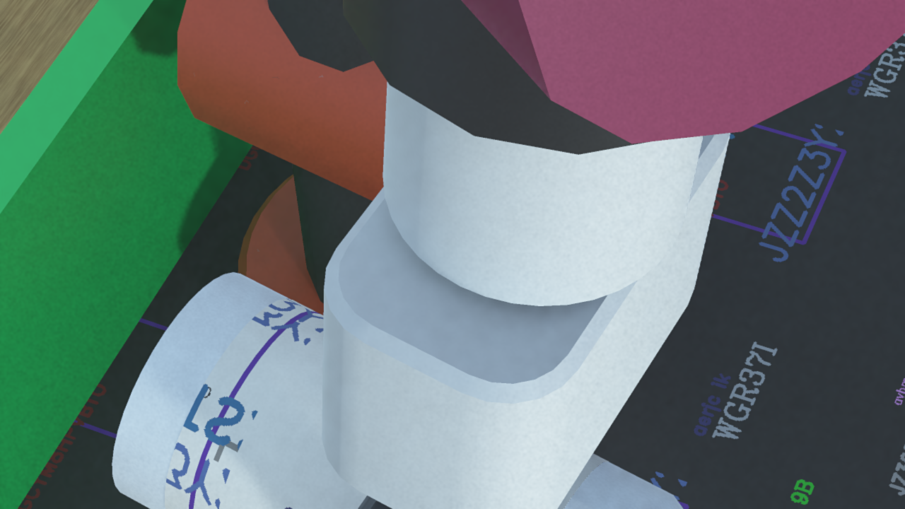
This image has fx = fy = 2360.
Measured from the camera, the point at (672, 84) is 13.0 inches away.
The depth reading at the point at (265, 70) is 33.2 inches.
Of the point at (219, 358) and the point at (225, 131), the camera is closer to the point at (219, 358).
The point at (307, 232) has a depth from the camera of 36.9 inches.
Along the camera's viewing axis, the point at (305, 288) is 38.1 inches out.
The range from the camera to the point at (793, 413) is 37.8 inches.
